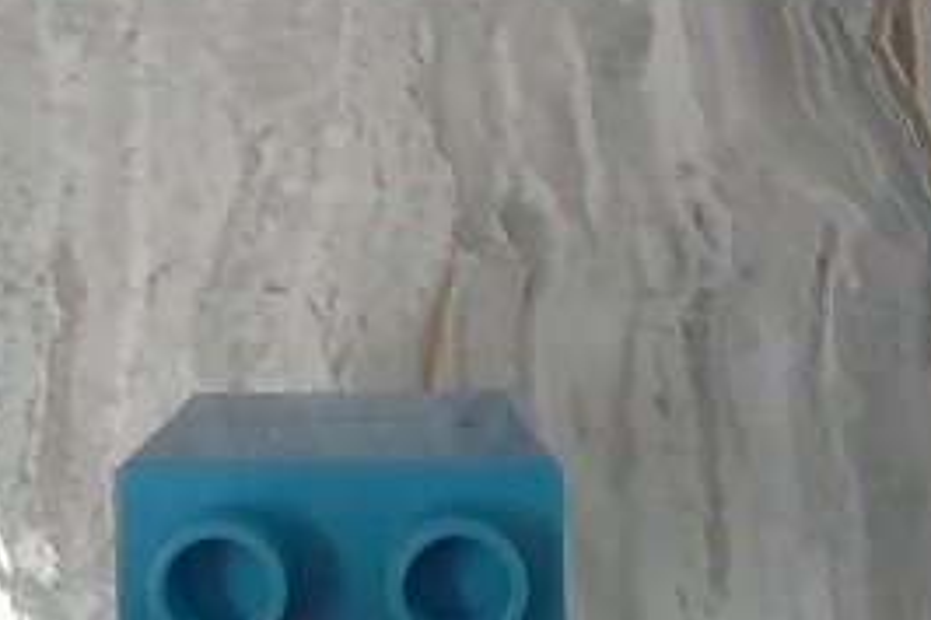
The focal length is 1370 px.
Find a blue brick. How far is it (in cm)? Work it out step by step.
Position in the image: (316, 544)
Endpoints: (117, 541), (561, 541)
Span in the image = 561 - 117 = 444 px
True span ~ 3.0 cm
Depth = focal length * true span / span in the image = 1370 * 3.0 / 444 = 9.3 cm
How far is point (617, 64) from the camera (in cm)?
20.2
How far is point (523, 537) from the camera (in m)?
0.091
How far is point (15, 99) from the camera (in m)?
0.212
